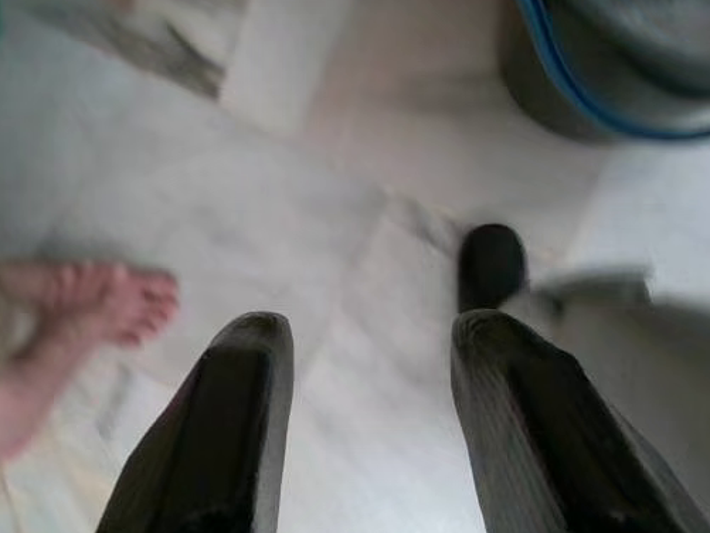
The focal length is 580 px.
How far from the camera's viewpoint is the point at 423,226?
63.2 cm

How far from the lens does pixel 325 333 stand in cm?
63.7

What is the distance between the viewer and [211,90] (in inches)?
26.48

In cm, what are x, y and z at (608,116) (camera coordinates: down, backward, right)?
(-10.5, -42.0, 17.9)

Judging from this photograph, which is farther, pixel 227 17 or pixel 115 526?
pixel 227 17

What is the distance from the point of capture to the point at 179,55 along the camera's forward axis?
68.2 centimetres

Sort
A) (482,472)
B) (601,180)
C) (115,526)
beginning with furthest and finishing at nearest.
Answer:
(601,180)
(482,472)
(115,526)

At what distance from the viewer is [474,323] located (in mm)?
95

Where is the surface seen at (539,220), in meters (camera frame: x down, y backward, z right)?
(-0.047, -0.615, 0.192)

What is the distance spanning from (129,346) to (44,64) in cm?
40.1

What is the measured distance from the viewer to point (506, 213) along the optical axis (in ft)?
2.036

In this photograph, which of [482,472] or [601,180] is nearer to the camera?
[482,472]

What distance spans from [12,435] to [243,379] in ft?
1.882

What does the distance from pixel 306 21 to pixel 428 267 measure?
0.310m

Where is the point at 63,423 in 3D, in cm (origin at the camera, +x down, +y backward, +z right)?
(18.8, -67.3, -35.1)

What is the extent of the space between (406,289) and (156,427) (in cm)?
56.7

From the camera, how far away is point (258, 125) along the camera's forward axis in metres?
0.662

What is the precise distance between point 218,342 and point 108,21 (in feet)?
2.484

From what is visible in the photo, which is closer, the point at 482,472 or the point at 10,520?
the point at 482,472

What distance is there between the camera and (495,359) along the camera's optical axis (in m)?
0.079

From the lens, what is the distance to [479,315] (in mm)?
98

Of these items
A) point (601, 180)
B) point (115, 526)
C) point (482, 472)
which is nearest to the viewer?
point (115, 526)

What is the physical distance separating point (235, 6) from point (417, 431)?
0.522m
